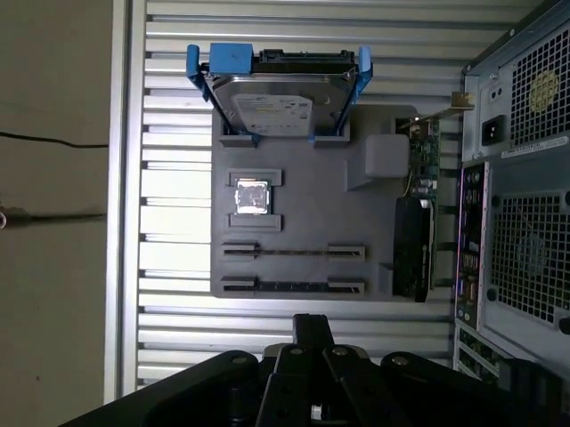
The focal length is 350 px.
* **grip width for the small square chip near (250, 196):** 3.4 cm
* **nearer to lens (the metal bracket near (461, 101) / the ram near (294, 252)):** the metal bracket
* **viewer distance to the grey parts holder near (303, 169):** 37.0 cm
